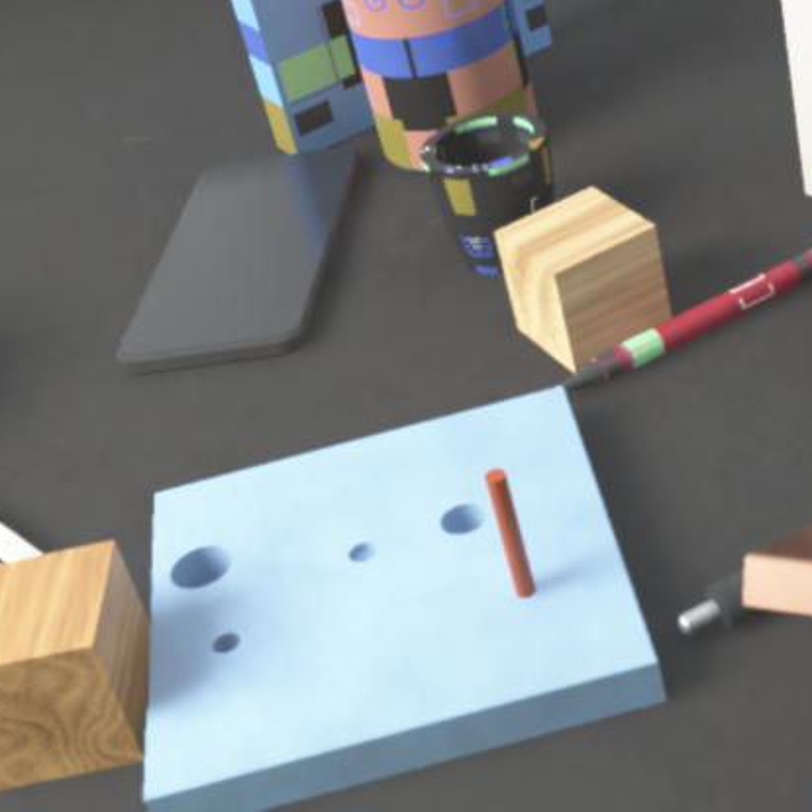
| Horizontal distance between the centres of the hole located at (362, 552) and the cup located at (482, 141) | 18 centimetres |
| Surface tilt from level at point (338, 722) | 0° |
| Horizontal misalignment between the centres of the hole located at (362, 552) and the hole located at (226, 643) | 5 centimetres |
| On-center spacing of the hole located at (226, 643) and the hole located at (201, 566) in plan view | 4 centimetres |
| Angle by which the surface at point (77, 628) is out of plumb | 90° |
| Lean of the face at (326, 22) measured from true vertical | 0° |
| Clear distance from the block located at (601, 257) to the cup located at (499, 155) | 3 centimetres |
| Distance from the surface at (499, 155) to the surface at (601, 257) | 10 centimetres |
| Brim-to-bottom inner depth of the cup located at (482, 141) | 4 centimetres |
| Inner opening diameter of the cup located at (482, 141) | 4 centimetres |
